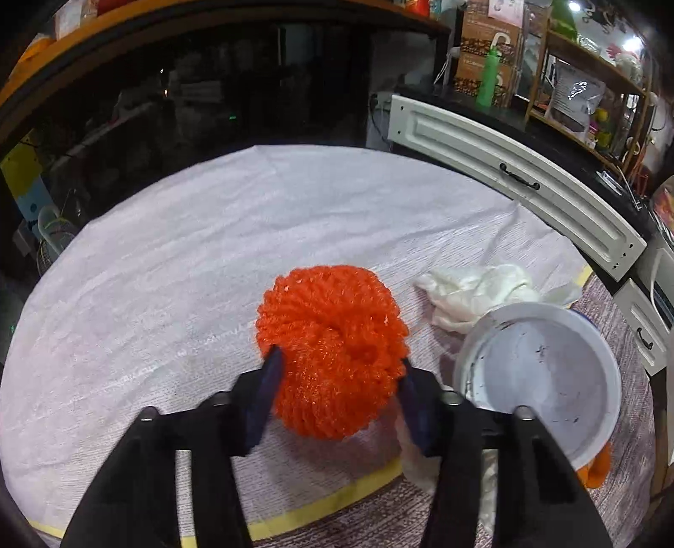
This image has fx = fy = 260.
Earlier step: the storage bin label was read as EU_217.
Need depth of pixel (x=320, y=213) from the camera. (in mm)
230 millimetres
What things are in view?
An orange mesh scrubber, a white bowl, crumpled white material, a pale table covering, black gripper fingers, white drawers, shelves and a green bottle.
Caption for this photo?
Gripper reaching for a bright mesh scrubber
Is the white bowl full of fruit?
No, it holds no fruit.
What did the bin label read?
EU_217
